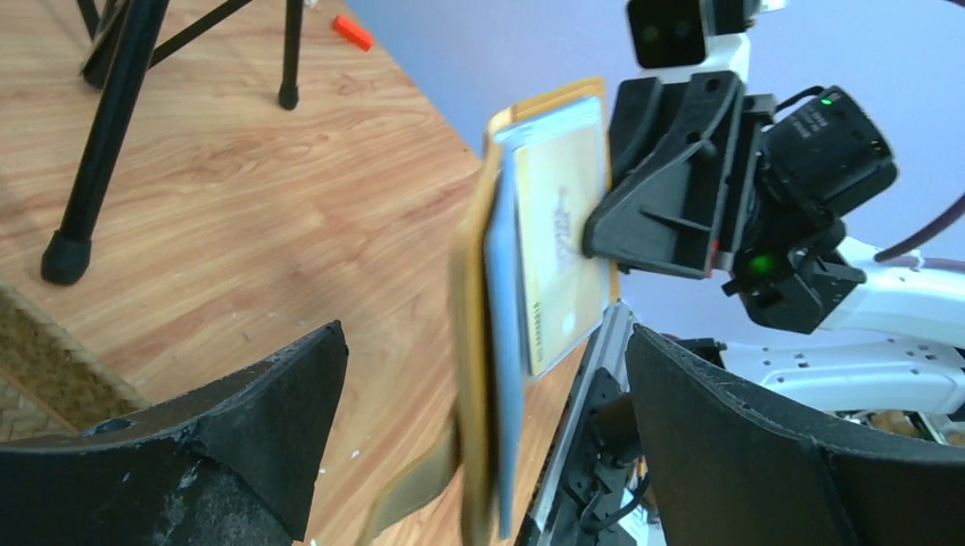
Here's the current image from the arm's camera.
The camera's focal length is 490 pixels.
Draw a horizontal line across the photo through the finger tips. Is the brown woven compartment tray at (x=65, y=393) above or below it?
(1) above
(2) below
2
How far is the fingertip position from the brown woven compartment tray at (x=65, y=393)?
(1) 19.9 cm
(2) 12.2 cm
1
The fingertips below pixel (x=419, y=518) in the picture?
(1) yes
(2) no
2
